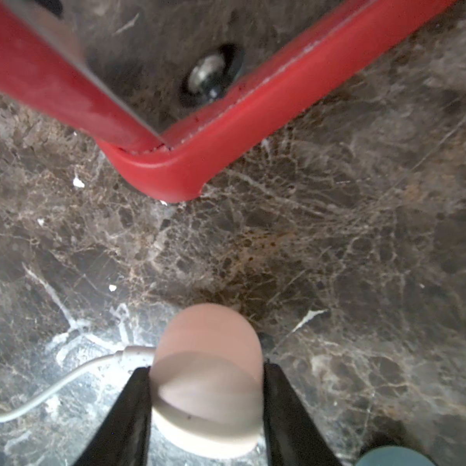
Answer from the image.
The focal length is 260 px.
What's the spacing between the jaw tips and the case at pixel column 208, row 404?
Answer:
14 mm
